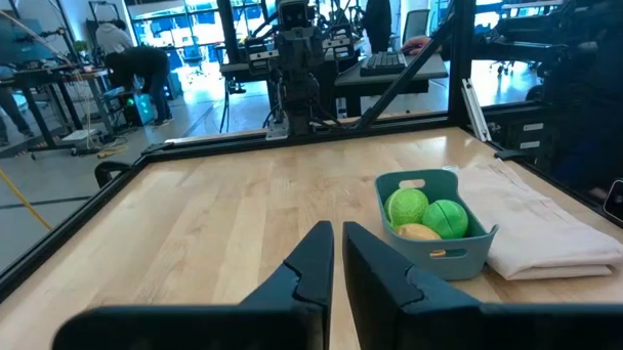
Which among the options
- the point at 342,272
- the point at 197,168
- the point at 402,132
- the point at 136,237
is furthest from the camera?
the point at 402,132

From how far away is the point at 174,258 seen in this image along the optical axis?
0.43 metres

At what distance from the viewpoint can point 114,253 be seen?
459mm

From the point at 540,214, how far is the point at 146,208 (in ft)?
1.98

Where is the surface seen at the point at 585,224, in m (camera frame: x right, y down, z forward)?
(0.324, 0.059, 0.391)

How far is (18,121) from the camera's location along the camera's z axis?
3.87 metres

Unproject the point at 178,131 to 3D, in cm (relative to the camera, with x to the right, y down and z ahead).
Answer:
(-146.0, -47.7, 364.0)

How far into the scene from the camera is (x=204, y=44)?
171.13 inches

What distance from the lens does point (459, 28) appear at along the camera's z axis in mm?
719

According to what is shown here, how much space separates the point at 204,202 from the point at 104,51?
4.33 m

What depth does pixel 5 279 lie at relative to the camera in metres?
0.41

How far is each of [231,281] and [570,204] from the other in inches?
17.61

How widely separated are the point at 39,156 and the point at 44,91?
0.78 meters

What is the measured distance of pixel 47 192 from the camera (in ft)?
9.47

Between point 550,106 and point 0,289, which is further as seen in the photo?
point 550,106

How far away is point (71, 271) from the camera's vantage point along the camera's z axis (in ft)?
1.42

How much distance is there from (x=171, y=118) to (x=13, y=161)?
1.84m

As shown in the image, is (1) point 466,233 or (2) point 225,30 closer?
(1) point 466,233

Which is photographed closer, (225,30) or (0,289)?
(0,289)

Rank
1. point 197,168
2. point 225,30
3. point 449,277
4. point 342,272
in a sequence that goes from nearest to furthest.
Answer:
point 449,277 → point 342,272 → point 197,168 → point 225,30

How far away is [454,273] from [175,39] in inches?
188.10

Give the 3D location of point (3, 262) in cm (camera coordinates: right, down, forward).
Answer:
(-192.3, 54.7, 202.6)

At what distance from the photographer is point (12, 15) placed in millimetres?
3598
